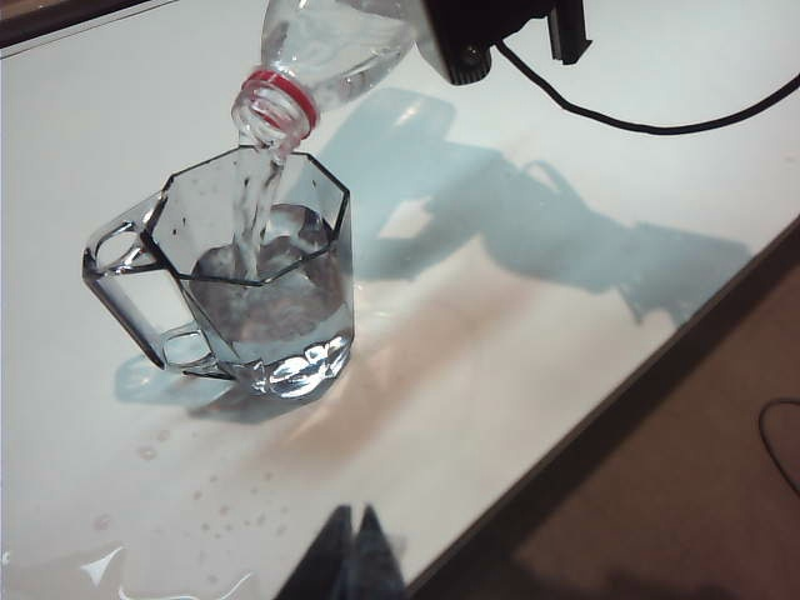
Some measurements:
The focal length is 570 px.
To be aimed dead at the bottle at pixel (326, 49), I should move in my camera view up.
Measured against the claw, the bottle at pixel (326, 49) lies left.
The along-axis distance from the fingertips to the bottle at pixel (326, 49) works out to 7.7 inches.
